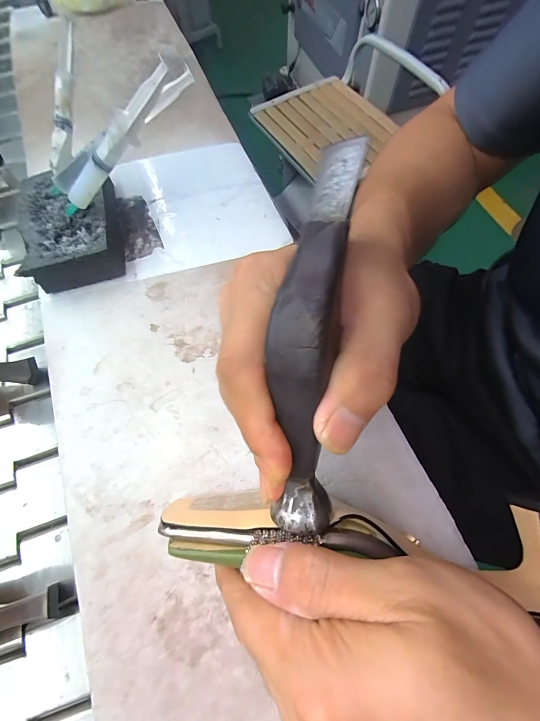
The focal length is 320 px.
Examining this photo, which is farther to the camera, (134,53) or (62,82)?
(134,53)

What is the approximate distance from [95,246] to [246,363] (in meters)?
0.23

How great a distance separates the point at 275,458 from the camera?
12.2cm

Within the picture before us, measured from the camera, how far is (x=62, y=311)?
0.29 meters

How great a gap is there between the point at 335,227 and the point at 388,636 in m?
0.14

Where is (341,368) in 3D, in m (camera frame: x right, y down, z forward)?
(0.025, 0.003, 0.117)

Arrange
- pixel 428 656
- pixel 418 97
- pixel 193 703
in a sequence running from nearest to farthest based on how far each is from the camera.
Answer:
pixel 428 656 < pixel 193 703 < pixel 418 97

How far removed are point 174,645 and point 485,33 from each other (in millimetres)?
1714

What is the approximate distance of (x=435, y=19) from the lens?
1.04 meters

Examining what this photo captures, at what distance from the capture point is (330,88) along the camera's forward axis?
91.0 cm

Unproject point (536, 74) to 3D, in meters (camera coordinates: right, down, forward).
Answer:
(0.176, -0.189, 0.235)

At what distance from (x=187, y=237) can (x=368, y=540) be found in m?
0.30

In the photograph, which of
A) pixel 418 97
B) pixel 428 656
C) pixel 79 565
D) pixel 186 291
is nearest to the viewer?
pixel 428 656

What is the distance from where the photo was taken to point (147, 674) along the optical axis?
174 millimetres

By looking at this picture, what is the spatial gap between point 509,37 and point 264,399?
1.058 feet

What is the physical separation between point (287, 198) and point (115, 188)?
86.9cm

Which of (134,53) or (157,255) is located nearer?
(157,255)

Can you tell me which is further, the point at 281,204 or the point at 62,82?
the point at 281,204

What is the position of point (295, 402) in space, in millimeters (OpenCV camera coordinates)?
(9, 16, 120)

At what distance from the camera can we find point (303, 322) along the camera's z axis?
4.46 inches

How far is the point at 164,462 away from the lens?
0.23 metres

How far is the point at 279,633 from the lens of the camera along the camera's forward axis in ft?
0.36

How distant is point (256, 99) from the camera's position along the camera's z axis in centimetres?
163.8
